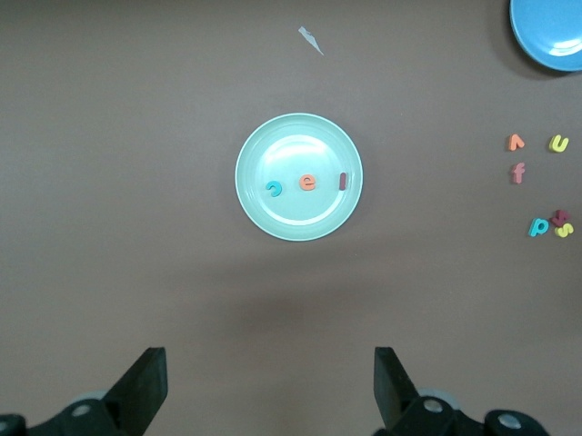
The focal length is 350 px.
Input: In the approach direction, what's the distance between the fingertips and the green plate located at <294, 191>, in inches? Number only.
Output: 16.1
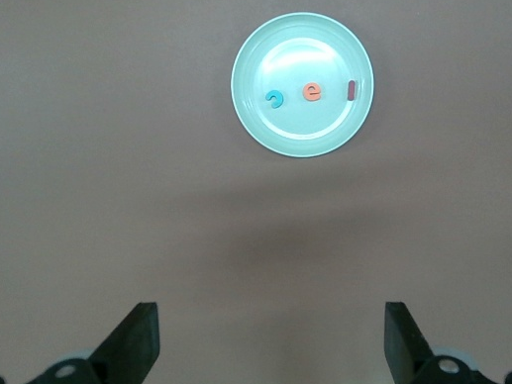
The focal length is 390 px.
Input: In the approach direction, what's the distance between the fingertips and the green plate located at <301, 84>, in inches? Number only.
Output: 15.7
